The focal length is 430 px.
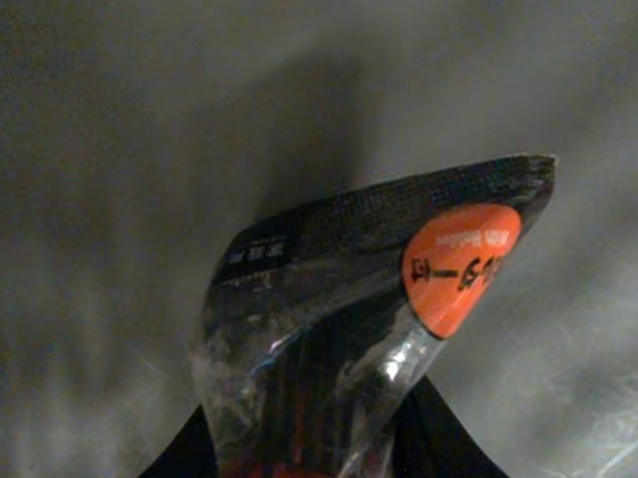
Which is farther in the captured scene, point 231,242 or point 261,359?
point 231,242

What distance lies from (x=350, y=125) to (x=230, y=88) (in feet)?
0.084

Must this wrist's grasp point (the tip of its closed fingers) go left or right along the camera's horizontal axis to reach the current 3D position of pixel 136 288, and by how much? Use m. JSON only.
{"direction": "left", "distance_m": 0.041}

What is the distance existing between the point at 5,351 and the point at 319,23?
0.329 ft

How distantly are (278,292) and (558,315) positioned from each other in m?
0.064

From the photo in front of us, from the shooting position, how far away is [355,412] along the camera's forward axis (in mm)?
63

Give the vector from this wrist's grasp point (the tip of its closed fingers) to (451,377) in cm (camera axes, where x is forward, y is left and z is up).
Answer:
(0.2, -2.9, 0.3)

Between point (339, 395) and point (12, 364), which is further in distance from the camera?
point (12, 364)

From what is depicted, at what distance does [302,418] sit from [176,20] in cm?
7.9

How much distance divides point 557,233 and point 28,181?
0.373 ft

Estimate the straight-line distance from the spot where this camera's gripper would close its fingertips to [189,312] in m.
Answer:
0.034

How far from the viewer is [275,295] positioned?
70mm

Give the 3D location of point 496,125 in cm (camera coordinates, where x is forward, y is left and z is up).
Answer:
(8.8, -3.6, 2.3)

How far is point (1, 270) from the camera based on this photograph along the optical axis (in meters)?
0.096

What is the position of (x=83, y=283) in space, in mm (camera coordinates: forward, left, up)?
(96, 52, -10)

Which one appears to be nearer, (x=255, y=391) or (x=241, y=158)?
(x=255, y=391)

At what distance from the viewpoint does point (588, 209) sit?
0.090 m

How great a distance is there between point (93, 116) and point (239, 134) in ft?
0.101

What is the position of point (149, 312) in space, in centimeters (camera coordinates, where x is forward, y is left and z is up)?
(9.7, 3.8, -1.7)

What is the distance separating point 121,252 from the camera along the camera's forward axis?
0.311ft

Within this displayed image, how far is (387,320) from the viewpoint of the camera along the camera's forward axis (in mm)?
65

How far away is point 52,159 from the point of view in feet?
0.302

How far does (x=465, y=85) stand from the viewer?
0.285 feet

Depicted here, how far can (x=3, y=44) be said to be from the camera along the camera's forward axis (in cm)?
8.8
